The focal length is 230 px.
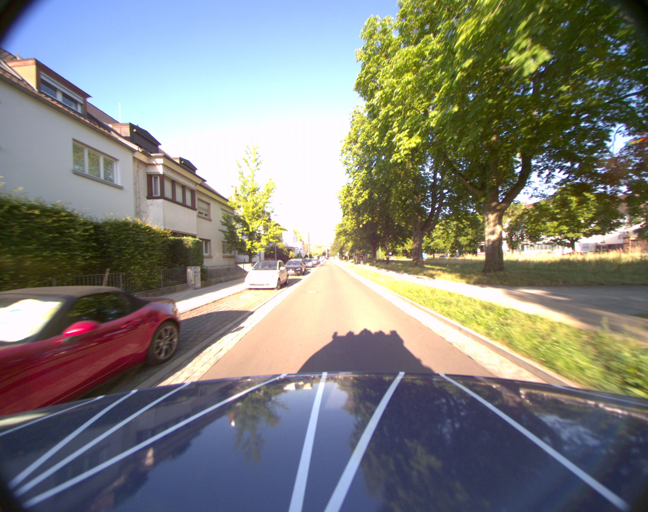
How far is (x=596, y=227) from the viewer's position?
27.1 metres

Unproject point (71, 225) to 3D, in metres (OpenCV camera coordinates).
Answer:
(-6.83, -0.90, 6.12)

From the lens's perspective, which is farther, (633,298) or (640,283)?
(640,283)

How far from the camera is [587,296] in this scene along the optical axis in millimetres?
6950

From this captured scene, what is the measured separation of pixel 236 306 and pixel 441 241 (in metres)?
66.0

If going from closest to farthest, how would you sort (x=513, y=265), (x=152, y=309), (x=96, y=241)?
(x=152, y=309) < (x=96, y=241) < (x=513, y=265)

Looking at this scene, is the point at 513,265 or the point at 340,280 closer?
the point at 340,280

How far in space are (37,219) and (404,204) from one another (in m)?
23.1

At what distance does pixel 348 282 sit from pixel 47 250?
498 inches

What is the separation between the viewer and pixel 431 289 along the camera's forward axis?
9.34 m

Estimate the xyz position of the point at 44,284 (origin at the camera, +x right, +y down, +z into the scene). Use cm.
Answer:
(-687, 63, 558)

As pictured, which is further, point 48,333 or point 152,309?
point 152,309

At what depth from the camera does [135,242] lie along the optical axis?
8188 mm

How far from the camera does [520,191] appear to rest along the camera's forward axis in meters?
10.9

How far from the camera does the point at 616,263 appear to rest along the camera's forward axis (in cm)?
1213

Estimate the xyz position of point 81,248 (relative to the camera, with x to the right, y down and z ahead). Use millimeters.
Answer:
(-6732, -279, 6285)

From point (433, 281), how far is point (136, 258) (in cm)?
1341

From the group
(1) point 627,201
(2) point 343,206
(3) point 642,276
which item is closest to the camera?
(1) point 627,201

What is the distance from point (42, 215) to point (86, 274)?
250 cm

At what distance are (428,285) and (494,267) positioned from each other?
3.56 meters

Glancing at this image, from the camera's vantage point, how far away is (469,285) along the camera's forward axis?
35.1ft

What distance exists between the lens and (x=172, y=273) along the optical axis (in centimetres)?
1126

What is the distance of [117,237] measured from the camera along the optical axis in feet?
25.0
